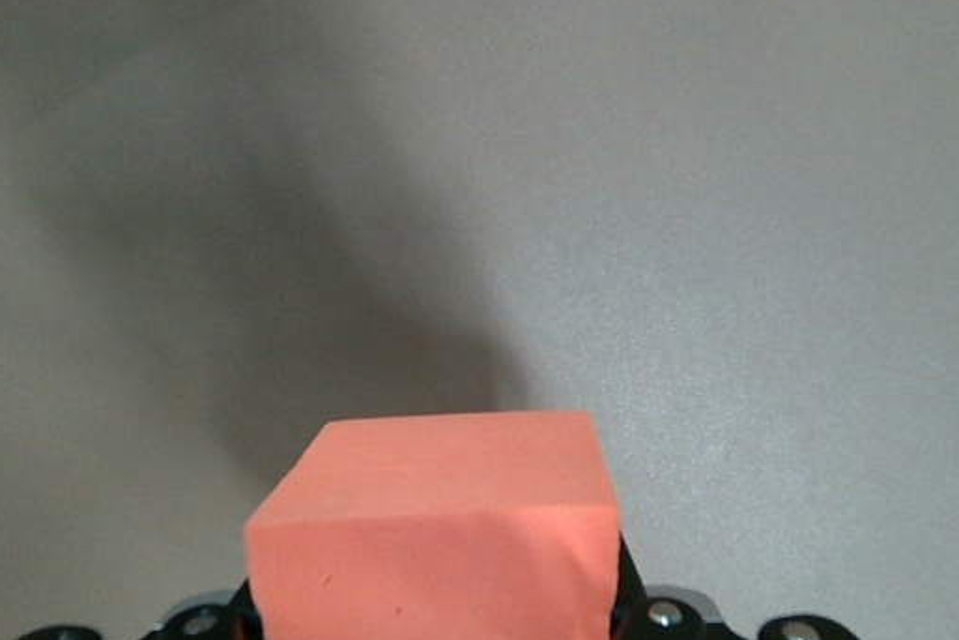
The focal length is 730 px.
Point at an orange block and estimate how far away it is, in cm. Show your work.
Location: (432, 554)
Edges: (247, 567), (615, 567)
Span in the image = 615 - 247 = 368 px
Real span ≈ 5.8 cm
Depth = focal length · real span / span in the image = 730 · 5.8 / 368 = 11.5 cm
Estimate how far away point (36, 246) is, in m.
0.22
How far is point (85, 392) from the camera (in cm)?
22.1
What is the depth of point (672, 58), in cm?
22.3
